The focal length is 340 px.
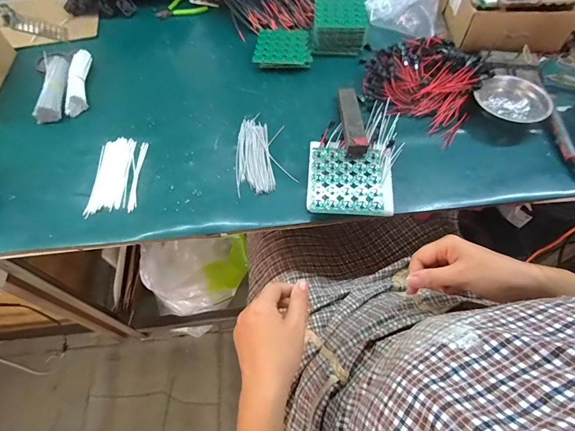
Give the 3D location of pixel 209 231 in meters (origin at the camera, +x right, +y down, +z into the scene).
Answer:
(-0.119, 0.024, 0.517)

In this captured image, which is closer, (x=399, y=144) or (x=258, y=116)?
(x=399, y=144)

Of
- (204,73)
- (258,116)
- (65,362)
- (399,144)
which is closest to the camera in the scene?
(399,144)

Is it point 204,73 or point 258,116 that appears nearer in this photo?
point 258,116

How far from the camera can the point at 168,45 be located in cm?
75.3

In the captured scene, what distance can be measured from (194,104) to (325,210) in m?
0.357

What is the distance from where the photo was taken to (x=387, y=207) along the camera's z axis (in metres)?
0.503

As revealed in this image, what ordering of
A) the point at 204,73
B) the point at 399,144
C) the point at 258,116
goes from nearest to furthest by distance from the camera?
1. the point at 399,144
2. the point at 258,116
3. the point at 204,73

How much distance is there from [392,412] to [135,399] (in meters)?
1.033

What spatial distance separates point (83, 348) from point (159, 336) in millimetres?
261

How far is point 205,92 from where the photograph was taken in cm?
67.9

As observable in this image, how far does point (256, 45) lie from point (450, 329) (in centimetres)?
67.6

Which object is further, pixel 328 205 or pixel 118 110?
pixel 118 110

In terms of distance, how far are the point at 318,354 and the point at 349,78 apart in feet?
1.803

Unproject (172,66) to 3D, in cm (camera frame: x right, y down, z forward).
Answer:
(-24.5, -31.8, 71.5)

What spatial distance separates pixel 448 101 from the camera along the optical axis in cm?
61.6

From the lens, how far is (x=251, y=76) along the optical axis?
27.82 inches

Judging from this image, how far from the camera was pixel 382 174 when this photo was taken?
52.8cm

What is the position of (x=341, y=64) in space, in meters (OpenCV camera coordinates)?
(0.119, -0.332, 0.737)

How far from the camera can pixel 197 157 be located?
0.588m

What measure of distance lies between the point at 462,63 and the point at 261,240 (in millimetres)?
489

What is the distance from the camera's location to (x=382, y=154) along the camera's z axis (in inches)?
21.59

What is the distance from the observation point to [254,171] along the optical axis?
0.561m
